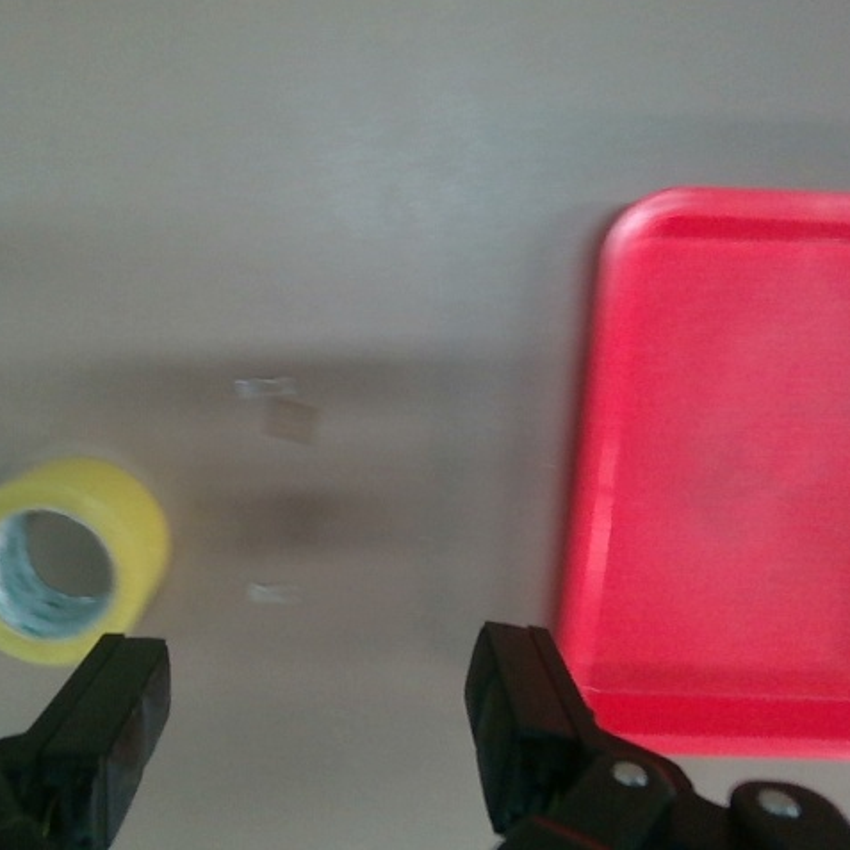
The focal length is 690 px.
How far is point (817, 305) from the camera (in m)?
0.384
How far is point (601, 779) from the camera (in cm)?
13.1
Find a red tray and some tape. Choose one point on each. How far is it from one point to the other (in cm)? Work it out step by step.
Red tray: at (756, 460), depth ≈ 40.5 cm
Tape: at (63, 560), depth ≈ 42.7 cm
Offset in the image plane ≈ 42.4 cm
Depth offset = 42.7 - 40.5 = 2.2 cm
Straight-line distance = √(offset in the image plane² + depth offset²) = √(42.4² + 2.2²) = 42.5 cm
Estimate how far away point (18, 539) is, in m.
0.412
